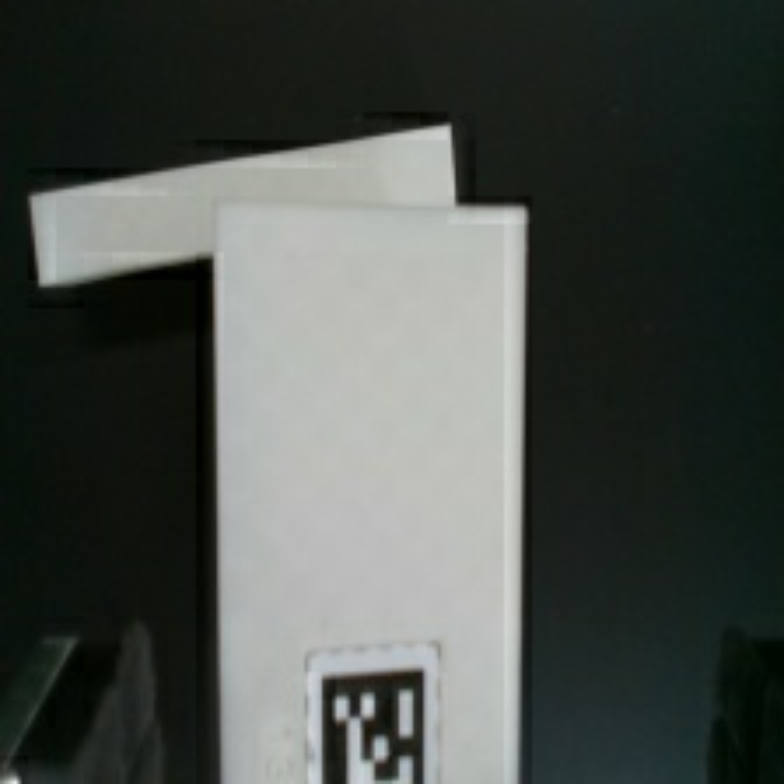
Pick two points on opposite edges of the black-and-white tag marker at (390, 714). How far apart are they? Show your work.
Actual size ≈ 2.4 cm
Opposite edges: (309, 714), (435, 714)
Apparent size = 435 − 309 = 126 px
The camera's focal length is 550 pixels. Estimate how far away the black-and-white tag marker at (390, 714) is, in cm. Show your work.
Distance = focal length × actual size / apparent size = 550 × 2.4 / 126 = 10.5 cm
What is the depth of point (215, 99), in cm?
24.9
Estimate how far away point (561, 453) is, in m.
0.28
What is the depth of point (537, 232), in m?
0.27
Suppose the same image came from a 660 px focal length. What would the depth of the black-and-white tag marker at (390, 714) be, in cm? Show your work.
Distance = focal length × actual size / apparent size = 660 × 2.4 / 126 = 12.6 cm
